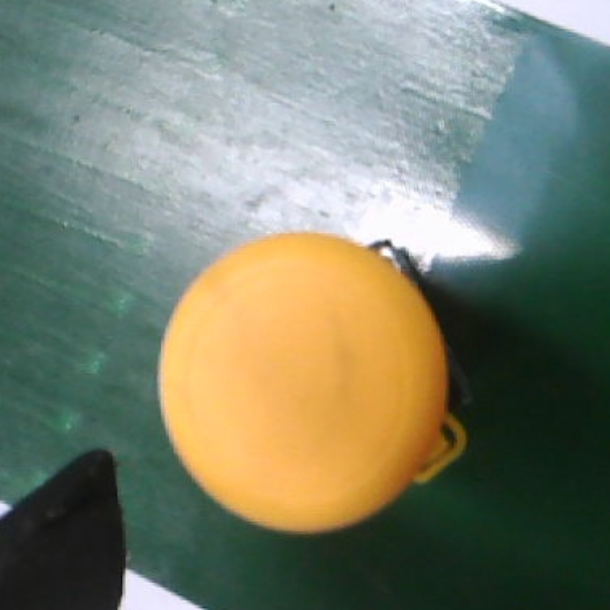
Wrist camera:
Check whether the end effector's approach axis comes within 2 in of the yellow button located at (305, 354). yes
